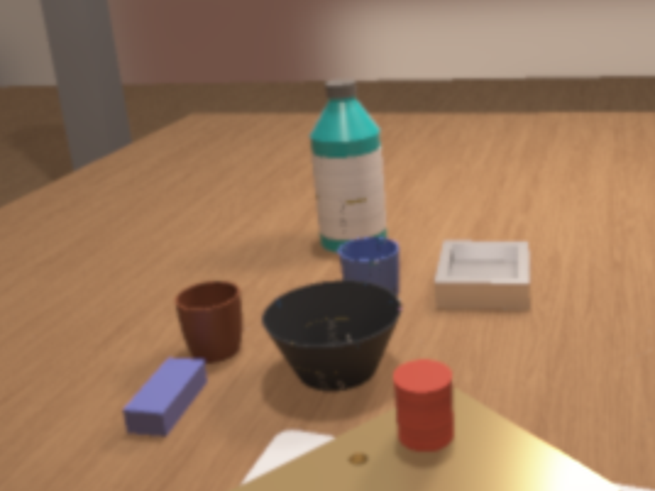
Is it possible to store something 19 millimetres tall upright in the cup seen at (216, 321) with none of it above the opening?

yes

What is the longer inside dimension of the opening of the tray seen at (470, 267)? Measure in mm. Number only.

69

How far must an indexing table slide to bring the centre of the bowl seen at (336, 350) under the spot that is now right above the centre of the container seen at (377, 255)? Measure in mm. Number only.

125

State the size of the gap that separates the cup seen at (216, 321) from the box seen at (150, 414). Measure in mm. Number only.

21

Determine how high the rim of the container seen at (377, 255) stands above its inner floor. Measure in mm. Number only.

39

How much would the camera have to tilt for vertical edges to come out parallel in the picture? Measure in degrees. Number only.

23

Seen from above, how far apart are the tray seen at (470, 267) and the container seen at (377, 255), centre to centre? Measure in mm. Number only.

98

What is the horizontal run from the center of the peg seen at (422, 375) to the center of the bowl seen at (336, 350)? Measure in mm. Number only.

148

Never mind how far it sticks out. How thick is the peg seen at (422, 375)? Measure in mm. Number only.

31

